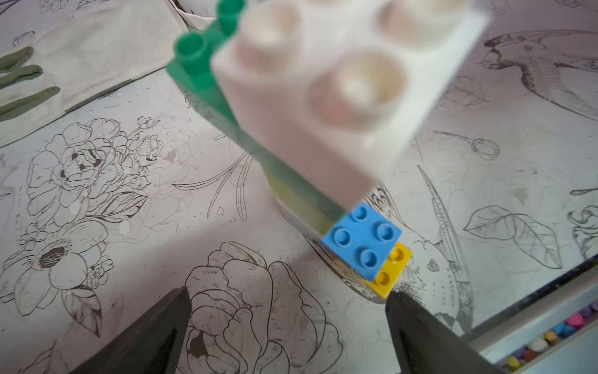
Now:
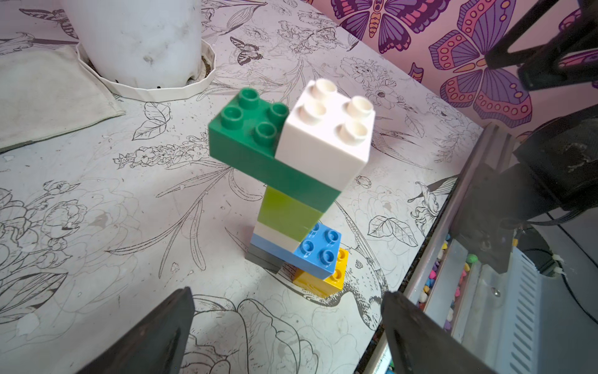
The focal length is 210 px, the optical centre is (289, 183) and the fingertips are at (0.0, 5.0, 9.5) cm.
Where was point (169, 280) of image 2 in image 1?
[214, 222]
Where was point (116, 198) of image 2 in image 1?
[183, 137]
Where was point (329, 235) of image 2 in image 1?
[380, 229]
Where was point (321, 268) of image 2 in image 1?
[355, 269]
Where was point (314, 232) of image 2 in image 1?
[358, 222]
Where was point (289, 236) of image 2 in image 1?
[307, 222]
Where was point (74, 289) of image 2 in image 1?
[150, 210]
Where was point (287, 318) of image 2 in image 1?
[318, 295]
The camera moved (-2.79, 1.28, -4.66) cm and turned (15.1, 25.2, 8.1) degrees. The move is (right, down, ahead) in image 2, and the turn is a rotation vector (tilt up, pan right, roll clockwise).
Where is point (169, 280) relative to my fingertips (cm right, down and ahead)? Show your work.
Same point in image 1: (214, 222)
Lens distortion: small
Without the rotation = (214, 222) rotated by (-15.1, -25.2, -8.1) degrees = (75, 335)
Disparity in x = 75 − 169 = -94 px
Pixels from centre = 75 − 289 = -214 px
Depth = (focal length × move right − pixels from centre × move ahead) ÷ disparity = (210 × (-2.79) − (-214) × (-4.66)) ÷ (-94) = (-585.9 − 997.24) ÷ (-94) = -1583.14 ÷ (-94) = 16.8 cm
Right of the camera ≈ -9.6 cm
Down from the camera ≈ 7.3 cm
From the fingertips = (right, down, depth) − fingertips = (-9.6, 7.3, 16.8) − (0.0, 5.0, 9.5) = (-9.6, 2.3, 7.3) cm
Would closing now pinch that exact spot? no
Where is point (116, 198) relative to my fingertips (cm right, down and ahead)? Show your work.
Same point in image 1: (183, 137)
Lens distortion: small
Without the rotation = (183, 137) rotated by (-15.1, -25.2, -8.1) degrees = (20, 217)
Disparity in x = 20 − 116 = -96 px
Pixels from centre = 20 − 289 = -269 px
Depth = (focal length × move right − pixels from centre × move ahead) ÷ disparity = (210 × (-2.79) − (-269) × (-4.66)) ÷ (-96) = (-585.9 − 1253.54) ÷ (-96) = -1839.44 ÷ (-96) = 19.2 cm
Right of the camera = (x − centre x) × depth ÷ focal length = (116 − 289) × 19.2 ÷ 210 = -15.8 cm
Down from the camera = (y − centre y) × depth ÷ focal length = (198 − 183) × 19.2 ÷ 210 = 1.4 cm
From the fingertips = (right, down, depth) − fingertips = (-15.8, 1.4, 19.2) − (0.0, 5.0, 9.5) = (-15.8, -3.6, 9.7) cm
Would closing now pinch that exact spot? no
